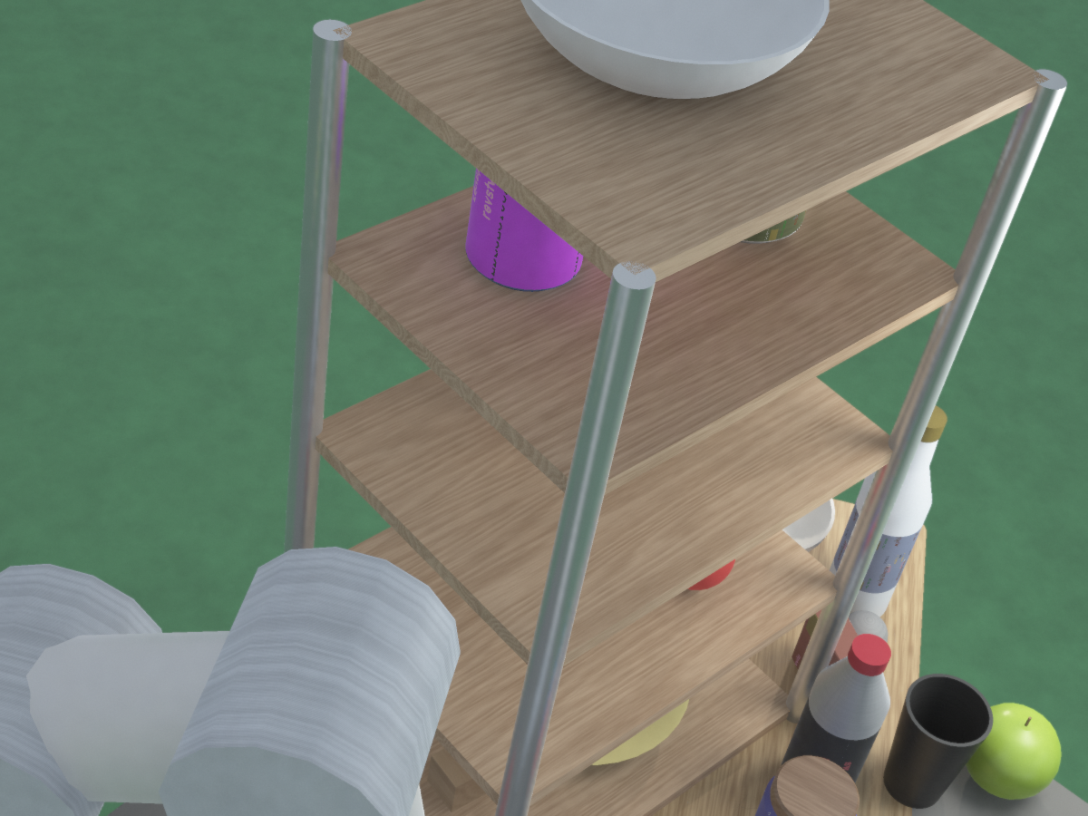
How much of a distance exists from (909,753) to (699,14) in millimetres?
649

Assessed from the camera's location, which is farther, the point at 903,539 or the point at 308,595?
the point at 903,539

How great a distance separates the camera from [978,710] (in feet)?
4.539

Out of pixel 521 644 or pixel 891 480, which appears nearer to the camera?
pixel 521 644

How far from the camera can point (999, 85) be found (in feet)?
3.354

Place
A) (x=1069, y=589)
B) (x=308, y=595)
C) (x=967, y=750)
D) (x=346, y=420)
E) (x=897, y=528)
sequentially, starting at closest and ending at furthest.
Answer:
(x=308, y=595) → (x=346, y=420) → (x=967, y=750) → (x=897, y=528) → (x=1069, y=589)

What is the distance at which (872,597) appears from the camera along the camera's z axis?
60.39 inches

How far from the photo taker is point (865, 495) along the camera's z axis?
1476mm

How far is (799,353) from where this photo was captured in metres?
1.064

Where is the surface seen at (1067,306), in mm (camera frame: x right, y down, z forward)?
(965, -188, 3195)

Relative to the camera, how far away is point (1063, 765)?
2.428 meters

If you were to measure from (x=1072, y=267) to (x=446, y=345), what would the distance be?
2.505m

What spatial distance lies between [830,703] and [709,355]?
0.385 m

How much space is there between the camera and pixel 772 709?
1456 mm

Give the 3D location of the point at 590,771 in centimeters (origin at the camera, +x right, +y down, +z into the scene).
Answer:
(3.7, 29.0, 138.6)

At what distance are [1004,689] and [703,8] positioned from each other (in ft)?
5.650

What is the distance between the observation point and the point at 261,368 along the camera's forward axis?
2.776 m
